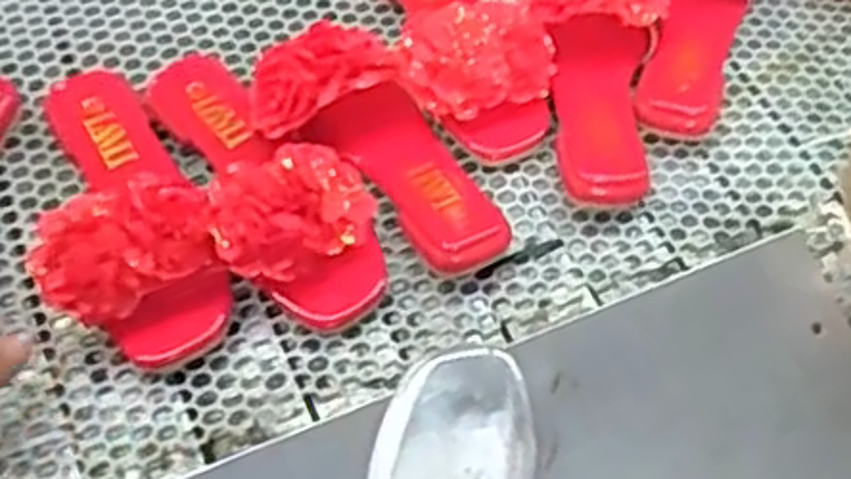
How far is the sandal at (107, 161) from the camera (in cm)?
69.2
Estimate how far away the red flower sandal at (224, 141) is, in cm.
70.8
